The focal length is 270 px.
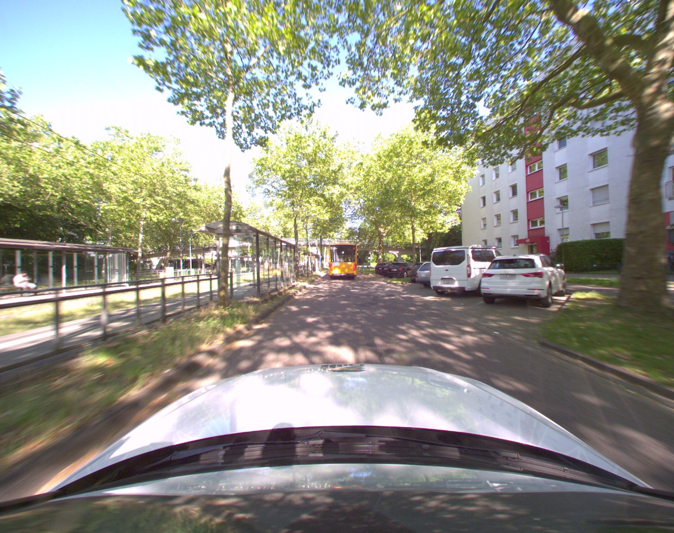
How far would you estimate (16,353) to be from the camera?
394cm

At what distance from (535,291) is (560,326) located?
2581mm

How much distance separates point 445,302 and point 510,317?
2.91 m

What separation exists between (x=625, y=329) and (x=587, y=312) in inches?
53.4

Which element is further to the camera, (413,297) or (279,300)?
(413,297)

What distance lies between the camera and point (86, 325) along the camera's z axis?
5.61 metres

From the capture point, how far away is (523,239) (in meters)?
26.8

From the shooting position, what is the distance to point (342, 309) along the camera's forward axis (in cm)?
906

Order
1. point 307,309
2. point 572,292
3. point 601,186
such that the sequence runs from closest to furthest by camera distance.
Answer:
point 307,309 < point 572,292 < point 601,186

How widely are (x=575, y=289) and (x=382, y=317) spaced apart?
8.52 metres

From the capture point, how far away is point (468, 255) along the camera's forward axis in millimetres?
10455

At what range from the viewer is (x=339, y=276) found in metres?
24.8

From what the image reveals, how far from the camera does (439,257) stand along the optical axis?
1135 centimetres

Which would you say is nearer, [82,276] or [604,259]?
[604,259]

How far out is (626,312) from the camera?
5.37m

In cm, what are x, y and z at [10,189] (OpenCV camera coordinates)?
(-2099, -487, 1740)

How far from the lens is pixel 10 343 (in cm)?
444

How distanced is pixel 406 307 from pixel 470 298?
2.99 meters

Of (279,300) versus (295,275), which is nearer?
(279,300)

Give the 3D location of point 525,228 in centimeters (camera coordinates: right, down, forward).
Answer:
(1950, -391, 2770)

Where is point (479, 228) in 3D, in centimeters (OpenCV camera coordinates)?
(1877, -490, 3533)

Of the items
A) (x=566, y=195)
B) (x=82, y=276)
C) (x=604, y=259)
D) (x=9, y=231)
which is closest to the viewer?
(x=604, y=259)

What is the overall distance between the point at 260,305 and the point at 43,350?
4.68 meters
